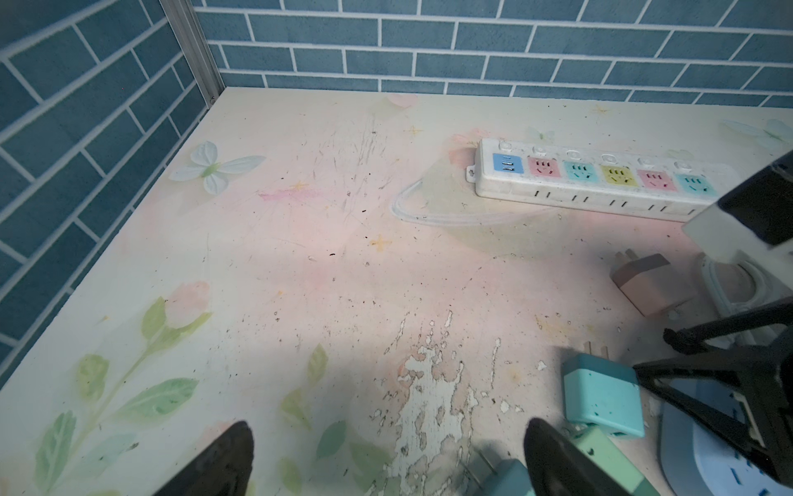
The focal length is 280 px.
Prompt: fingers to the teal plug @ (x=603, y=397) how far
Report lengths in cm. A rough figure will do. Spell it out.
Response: Eighteen centimetres.

